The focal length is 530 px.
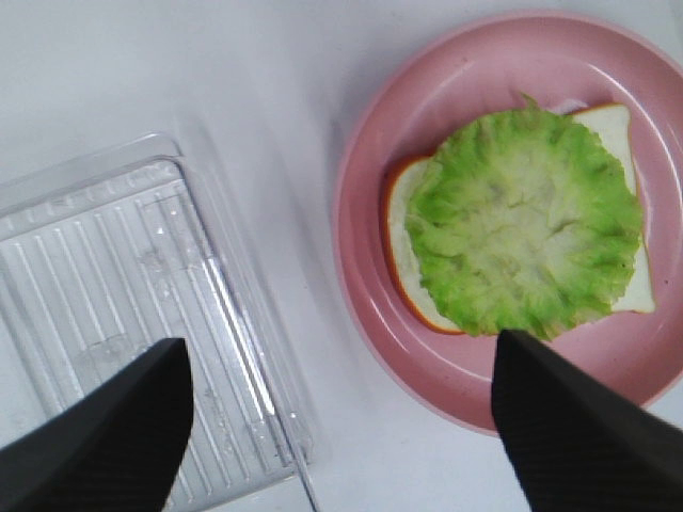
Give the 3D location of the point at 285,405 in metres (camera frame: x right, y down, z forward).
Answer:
(-0.030, 0.095, 0.290)

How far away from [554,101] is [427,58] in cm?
7.8

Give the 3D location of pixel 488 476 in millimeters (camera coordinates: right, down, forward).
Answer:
(84, 139, 302)

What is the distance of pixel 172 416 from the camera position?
0.107 metres

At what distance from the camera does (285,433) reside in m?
0.292

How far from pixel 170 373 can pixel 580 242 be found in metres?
0.224

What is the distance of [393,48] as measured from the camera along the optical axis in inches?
11.04

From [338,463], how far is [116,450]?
23.5 cm

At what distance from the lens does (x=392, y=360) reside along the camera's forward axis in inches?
10.68

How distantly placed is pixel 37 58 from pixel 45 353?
0.500 feet

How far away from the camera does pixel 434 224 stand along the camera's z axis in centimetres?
26.0

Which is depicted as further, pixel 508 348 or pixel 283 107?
pixel 283 107

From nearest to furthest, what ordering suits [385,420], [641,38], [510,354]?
[510,354] < [641,38] < [385,420]

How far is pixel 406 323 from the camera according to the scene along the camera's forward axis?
283mm

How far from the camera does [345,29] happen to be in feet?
0.912

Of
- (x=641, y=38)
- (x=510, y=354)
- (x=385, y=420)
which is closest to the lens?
(x=510, y=354)

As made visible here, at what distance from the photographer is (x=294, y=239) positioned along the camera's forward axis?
28.5 cm

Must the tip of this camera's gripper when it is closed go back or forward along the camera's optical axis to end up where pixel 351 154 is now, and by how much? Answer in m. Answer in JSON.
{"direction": "forward", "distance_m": 0.137}

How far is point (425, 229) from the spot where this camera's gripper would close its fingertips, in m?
0.149

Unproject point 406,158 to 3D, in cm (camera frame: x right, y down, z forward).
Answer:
(3.4, -3.9, 27.3)

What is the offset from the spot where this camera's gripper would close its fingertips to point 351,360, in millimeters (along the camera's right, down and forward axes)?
(7, 39, 171)

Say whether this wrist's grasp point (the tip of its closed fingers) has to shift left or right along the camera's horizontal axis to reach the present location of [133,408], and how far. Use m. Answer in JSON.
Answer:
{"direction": "left", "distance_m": 0.035}

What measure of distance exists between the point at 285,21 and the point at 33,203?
6.32 inches

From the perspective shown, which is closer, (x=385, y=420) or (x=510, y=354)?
(x=510, y=354)

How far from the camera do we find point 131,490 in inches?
3.50

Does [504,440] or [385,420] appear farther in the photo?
[385,420]
